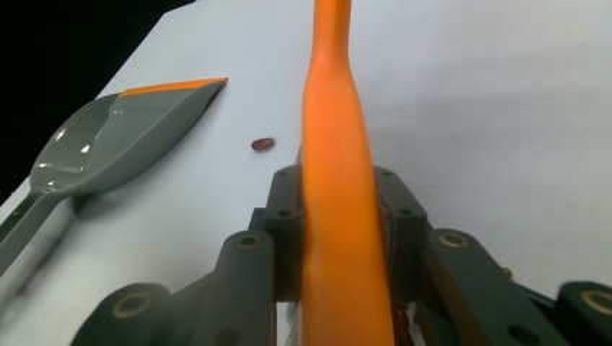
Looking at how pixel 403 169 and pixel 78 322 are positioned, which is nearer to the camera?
pixel 403 169

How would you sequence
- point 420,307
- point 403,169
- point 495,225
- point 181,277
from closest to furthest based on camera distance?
point 420,307
point 495,225
point 403,169
point 181,277

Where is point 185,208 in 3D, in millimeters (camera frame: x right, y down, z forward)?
(-80, 24, 210)

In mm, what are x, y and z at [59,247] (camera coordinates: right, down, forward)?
(-203, 62, 257)

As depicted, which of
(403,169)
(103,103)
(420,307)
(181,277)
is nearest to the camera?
(420,307)

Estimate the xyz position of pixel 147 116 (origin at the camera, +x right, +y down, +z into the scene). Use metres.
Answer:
(-0.155, -0.056, 0.308)

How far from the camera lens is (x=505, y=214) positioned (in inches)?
4.70

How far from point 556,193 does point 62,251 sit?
324mm

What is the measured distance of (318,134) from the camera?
9.2 cm

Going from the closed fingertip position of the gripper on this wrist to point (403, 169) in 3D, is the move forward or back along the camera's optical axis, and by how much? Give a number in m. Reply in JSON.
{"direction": "forward", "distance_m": 0.038}

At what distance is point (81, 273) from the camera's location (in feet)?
0.735

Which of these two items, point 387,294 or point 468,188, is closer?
point 387,294

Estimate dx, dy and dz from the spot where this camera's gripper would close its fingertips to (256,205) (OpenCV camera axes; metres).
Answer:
(-0.037, 0.013, 0.069)

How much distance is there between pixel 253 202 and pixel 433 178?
0.099m

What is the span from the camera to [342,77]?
0.325 feet

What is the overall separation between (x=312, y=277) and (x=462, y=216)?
0.264 feet

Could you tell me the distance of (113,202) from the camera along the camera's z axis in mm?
257

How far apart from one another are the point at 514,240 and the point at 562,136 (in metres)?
0.049

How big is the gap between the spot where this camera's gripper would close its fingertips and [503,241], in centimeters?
6.7

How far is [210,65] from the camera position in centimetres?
31.6

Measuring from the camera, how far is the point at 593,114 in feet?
0.409

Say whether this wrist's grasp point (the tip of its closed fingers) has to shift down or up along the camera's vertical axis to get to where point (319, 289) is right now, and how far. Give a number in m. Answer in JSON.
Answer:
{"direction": "down", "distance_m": 0.021}

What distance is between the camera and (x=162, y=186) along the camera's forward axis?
23.6cm

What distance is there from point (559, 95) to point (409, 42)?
0.091 meters

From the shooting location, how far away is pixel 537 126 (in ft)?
0.434

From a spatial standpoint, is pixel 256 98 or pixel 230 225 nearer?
pixel 230 225

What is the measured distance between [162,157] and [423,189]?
21.0 centimetres
